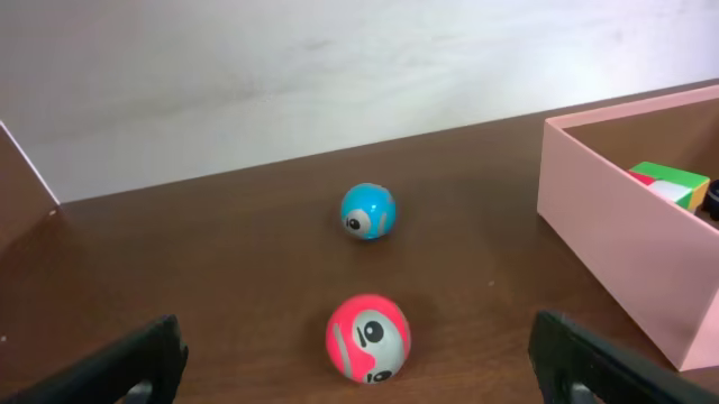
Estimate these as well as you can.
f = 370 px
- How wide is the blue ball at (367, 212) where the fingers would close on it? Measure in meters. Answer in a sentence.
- For the blue ball at (367, 212), the width is 0.056 m.
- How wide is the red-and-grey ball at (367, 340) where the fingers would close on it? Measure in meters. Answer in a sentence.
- For the red-and-grey ball at (367, 340), the width is 0.054 m.
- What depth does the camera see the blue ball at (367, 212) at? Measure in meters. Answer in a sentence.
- In camera coordinates, the blue ball at (367, 212) has a depth of 0.365 m.
